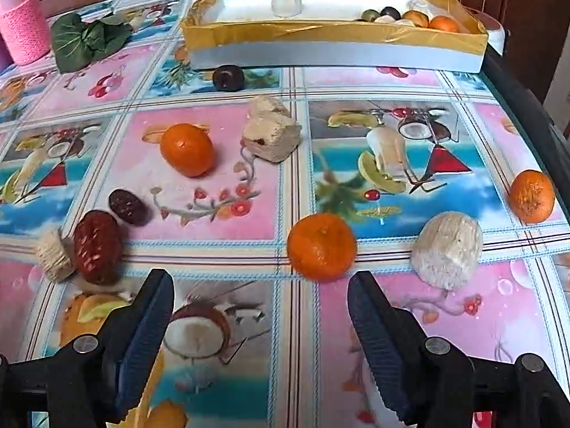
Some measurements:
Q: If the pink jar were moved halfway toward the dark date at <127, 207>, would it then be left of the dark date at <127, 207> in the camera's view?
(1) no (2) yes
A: (2) yes
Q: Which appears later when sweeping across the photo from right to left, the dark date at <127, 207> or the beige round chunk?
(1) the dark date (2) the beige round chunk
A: (1) the dark date
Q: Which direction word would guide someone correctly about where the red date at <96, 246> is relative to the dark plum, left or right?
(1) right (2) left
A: (2) left
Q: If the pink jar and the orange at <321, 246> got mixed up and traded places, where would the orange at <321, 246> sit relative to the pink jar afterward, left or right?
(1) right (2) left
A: (2) left
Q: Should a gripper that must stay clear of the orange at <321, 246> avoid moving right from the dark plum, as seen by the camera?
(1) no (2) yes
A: (2) yes
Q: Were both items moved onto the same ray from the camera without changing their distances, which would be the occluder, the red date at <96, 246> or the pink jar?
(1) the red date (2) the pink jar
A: (1) the red date
